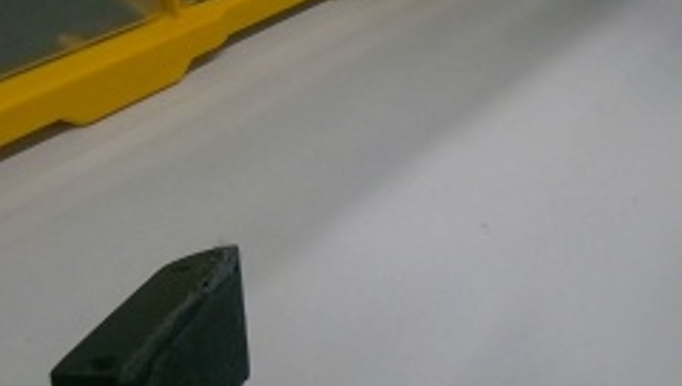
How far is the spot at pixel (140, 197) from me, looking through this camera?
25.4cm.
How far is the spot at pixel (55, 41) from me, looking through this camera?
27.0cm.
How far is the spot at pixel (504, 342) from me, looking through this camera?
20.9cm.
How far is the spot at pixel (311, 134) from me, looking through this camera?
28.3cm.
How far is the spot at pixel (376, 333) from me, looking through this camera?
21.0cm.
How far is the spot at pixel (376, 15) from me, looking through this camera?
35.8cm.
